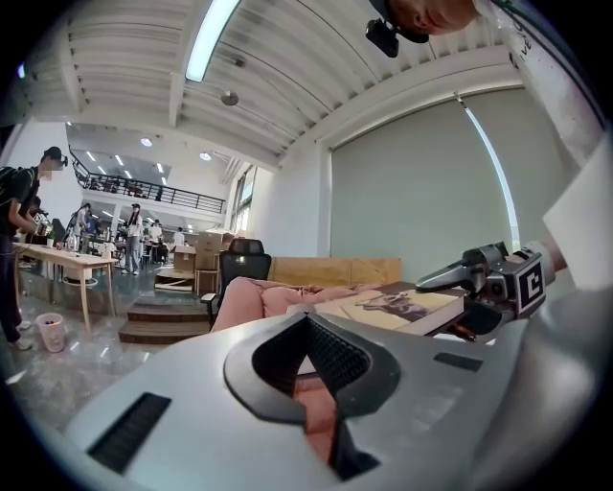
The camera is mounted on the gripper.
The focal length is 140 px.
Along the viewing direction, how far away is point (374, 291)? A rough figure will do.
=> 25 centimeters.
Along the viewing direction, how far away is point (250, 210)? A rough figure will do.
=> 343 centimeters.
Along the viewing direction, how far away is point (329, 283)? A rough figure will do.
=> 133 centimeters.
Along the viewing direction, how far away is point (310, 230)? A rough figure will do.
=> 171 centimeters.
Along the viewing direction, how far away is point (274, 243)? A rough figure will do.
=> 231 centimeters.
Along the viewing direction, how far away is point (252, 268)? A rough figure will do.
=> 135 centimeters.
